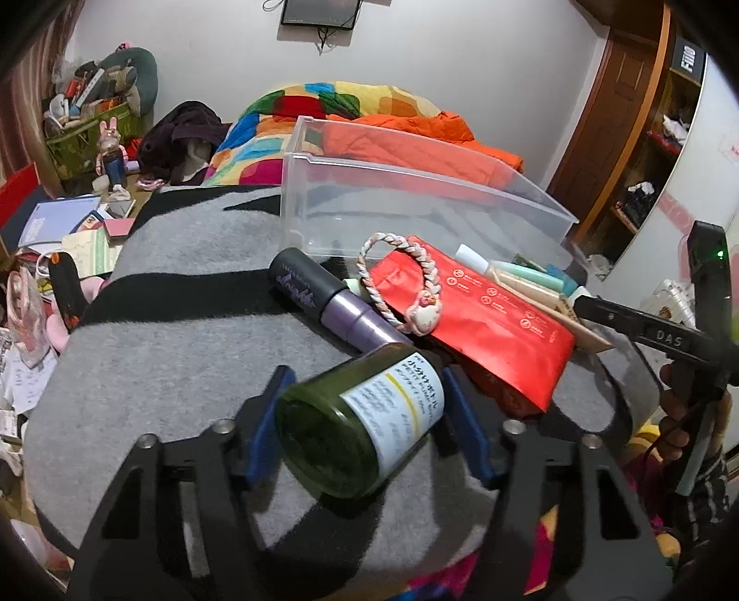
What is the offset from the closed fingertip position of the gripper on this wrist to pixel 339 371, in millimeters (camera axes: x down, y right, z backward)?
(-12, -10, 42)

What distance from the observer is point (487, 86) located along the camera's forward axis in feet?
4.632

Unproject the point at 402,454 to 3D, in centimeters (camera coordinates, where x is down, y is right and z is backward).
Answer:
(4.9, 1.0, -8.0)

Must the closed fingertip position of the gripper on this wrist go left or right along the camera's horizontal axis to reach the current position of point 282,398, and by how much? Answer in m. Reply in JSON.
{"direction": "left", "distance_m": 0.027}

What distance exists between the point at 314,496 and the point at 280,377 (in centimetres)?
4.9

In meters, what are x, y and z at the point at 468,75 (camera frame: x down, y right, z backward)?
(-1.457, 0.645, -1.352)

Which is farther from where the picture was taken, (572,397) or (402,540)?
(572,397)

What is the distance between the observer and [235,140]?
629 mm

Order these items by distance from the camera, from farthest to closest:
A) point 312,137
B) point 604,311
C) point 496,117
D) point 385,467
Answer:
point 496,117
point 312,137
point 604,311
point 385,467

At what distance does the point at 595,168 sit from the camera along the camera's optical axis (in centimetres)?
150.1

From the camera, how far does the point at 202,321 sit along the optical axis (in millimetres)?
136

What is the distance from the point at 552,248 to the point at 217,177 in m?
0.567

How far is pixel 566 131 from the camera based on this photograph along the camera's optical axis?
167.8 cm

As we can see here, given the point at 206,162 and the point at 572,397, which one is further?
the point at 206,162

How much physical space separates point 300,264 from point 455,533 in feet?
0.501

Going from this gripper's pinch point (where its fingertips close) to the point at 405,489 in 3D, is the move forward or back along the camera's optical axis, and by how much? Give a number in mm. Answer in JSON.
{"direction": "back", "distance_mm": 34}

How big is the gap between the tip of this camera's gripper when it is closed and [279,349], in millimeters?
47

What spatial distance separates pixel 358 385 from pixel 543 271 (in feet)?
0.691

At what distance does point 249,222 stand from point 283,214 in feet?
0.176

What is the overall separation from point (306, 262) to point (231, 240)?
0.255ft

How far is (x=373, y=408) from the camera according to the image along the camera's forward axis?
0.249ft

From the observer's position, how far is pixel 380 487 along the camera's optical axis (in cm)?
9.6

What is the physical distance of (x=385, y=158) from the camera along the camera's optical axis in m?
0.300

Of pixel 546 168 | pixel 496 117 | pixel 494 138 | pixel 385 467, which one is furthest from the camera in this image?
pixel 546 168

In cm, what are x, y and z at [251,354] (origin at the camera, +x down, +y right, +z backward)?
(2.8, -5.9, -13.1)

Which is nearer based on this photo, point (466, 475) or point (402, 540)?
point (402, 540)

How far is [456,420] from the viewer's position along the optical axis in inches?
3.52
